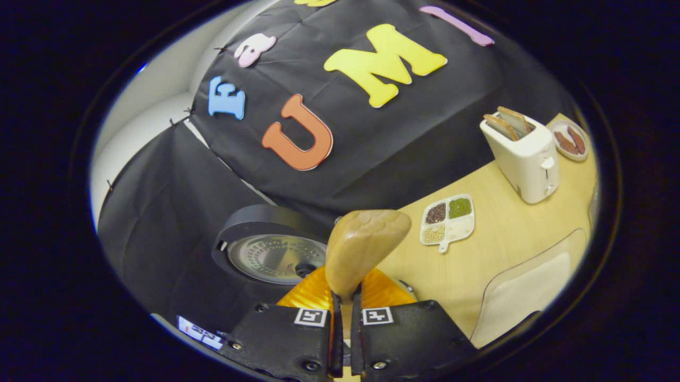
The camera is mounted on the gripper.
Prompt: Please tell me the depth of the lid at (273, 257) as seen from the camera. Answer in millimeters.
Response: Roughly 235 mm.

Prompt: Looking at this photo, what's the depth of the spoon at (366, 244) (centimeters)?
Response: 7.4 cm.

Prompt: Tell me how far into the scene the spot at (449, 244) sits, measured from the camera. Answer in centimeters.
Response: It's 35.9 cm away.

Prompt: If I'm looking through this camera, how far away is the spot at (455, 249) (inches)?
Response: Somewhere near 13.2 in.

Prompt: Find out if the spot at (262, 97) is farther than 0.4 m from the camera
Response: Yes.

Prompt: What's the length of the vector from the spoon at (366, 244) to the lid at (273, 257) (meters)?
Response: It's about 0.216 m.

